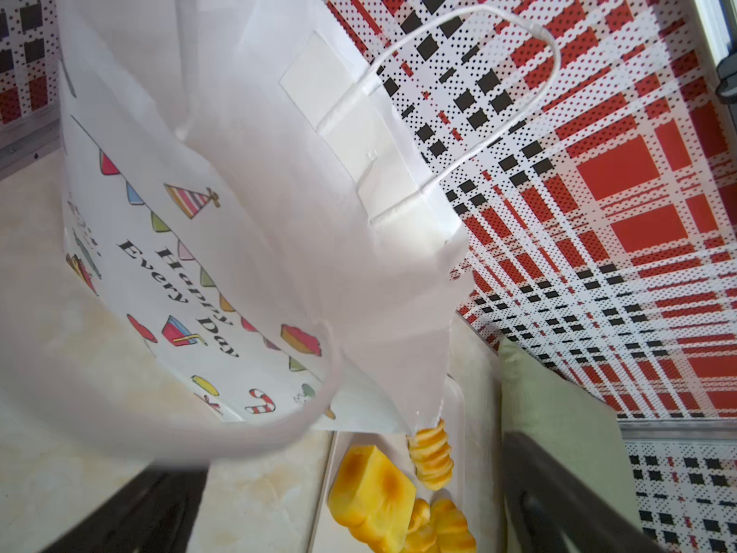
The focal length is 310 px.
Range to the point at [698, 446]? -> around 73.3 centimetres
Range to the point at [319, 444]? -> around 38.4 centimetres
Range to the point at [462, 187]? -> around 51.6 centimetres
